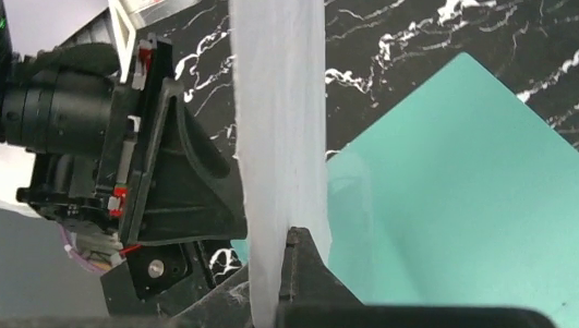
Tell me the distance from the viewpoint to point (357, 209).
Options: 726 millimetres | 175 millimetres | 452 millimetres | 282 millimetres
452 millimetres
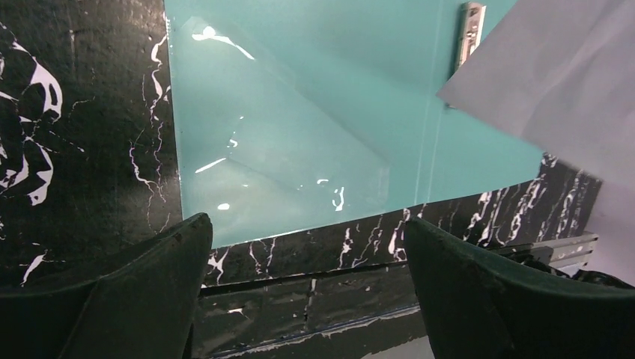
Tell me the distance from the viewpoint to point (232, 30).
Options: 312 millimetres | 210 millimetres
210 millimetres
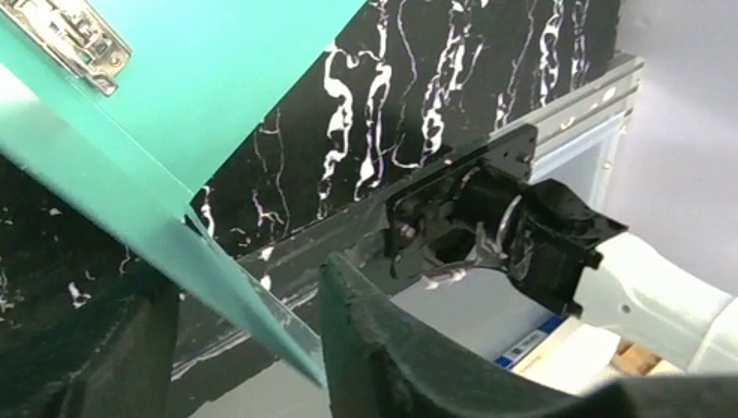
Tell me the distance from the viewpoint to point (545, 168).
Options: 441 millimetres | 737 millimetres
737 millimetres
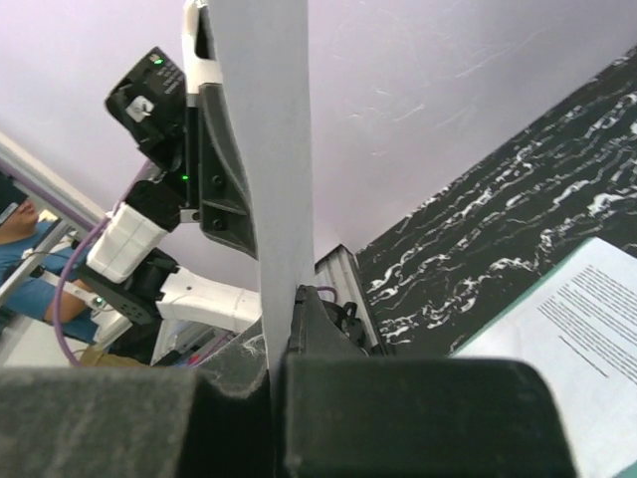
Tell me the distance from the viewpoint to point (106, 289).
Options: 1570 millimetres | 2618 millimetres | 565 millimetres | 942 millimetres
565 millimetres
